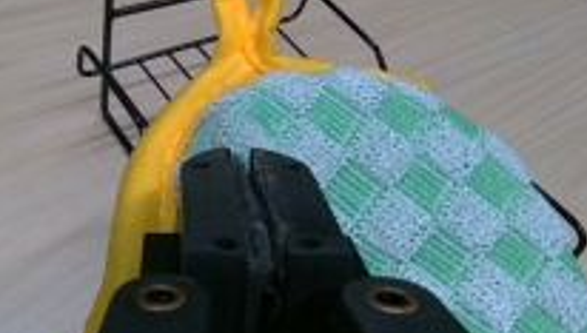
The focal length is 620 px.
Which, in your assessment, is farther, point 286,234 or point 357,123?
point 357,123

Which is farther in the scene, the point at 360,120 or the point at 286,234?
the point at 360,120

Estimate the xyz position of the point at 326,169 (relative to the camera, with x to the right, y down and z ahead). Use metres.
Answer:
(0.006, 0.001, 0.130)

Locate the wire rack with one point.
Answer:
(155, 72)

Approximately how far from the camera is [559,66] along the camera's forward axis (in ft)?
1.524

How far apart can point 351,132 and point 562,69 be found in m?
0.373

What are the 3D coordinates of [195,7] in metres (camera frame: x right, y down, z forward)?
(-0.066, -0.106, 0.407)

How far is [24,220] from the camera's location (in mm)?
270

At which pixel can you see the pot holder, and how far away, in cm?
(397,183), 13.6 cm

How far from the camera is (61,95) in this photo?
0.326 m

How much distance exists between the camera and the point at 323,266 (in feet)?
0.264

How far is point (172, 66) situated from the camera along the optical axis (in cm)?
36.4

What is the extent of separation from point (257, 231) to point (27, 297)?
0.196 meters

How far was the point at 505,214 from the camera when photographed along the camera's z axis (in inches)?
5.57

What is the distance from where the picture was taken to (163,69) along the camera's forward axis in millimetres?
360

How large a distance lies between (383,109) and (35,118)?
0.752 ft

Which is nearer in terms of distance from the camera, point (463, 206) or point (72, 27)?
point (463, 206)

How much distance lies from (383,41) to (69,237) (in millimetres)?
257

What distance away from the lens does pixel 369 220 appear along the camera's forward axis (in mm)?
129
